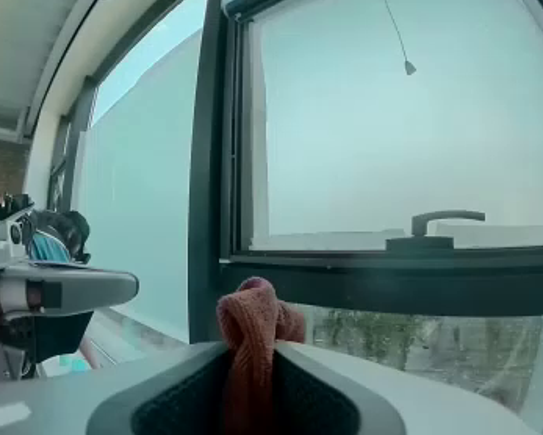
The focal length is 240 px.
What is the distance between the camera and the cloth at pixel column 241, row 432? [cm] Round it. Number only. 8
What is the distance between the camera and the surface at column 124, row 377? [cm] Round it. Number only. 6
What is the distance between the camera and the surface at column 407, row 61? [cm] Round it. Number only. 43
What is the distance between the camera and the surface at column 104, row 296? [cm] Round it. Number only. 15
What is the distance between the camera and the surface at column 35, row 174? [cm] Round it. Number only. 186
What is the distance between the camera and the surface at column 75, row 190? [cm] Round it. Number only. 147
